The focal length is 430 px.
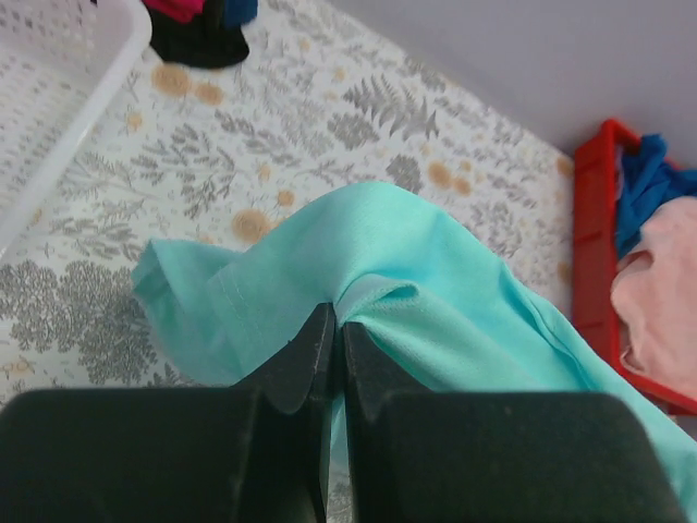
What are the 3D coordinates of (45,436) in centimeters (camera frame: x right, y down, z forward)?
(-2.2, 1.2, 3.1)

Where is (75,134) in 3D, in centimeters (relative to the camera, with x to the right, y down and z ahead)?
(-18.6, -9.2, 29.7)

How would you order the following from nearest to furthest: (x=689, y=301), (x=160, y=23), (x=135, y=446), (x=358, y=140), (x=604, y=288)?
(x=135, y=446), (x=160, y=23), (x=358, y=140), (x=604, y=288), (x=689, y=301)

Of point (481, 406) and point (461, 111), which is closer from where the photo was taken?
point (481, 406)

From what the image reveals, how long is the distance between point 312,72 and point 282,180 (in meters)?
0.166

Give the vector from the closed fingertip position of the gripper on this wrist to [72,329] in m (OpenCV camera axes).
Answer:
(-0.222, 0.036, 0.204)

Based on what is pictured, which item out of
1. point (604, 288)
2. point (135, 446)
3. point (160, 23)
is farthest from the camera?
point (604, 288)

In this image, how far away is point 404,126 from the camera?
0.592 meters

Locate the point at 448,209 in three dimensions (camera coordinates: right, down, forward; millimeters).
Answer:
(148, -76, 585)

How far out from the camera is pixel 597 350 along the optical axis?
0.563m

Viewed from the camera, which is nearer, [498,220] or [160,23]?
[160,23]

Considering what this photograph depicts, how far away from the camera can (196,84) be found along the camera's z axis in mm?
467

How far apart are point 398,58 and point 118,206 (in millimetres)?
448

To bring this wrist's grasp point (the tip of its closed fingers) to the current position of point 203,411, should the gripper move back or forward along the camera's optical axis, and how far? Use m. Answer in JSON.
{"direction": "back", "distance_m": 0.113}

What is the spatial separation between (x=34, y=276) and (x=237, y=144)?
0.765 feet

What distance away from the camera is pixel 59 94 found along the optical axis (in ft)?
1.302

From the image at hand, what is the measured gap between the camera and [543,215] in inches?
26.70

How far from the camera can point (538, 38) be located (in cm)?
60.6

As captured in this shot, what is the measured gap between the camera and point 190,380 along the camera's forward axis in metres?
0.381

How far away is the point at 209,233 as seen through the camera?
1.404 ft

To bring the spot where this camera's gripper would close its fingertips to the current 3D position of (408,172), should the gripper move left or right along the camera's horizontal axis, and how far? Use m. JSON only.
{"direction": "right", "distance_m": 0.094}

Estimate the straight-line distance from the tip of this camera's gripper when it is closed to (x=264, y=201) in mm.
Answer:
338

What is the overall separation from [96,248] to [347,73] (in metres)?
0.386

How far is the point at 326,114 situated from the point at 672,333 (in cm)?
57.3

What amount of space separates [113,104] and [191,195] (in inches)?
4.61

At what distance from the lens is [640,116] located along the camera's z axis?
682 mm

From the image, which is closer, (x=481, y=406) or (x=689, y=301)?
(x=481, y=406)
